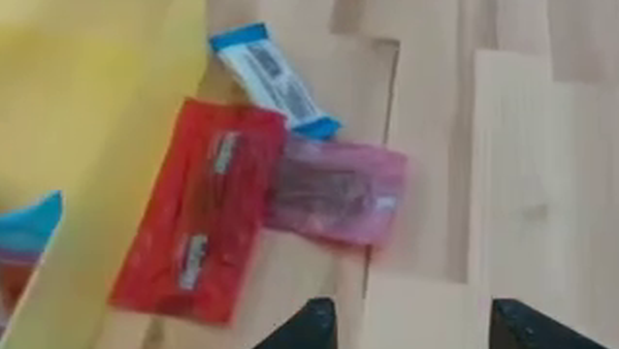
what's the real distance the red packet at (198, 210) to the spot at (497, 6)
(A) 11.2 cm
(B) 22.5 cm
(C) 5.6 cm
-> (B) 22.5 cm
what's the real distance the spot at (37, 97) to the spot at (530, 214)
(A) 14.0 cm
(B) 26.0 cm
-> (B) 26.0 cm
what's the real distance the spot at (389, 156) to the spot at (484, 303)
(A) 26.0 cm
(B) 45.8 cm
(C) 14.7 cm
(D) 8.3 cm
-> (D) 8.3 cm
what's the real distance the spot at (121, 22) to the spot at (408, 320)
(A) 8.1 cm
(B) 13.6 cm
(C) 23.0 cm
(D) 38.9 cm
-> (C) 23.0 cm
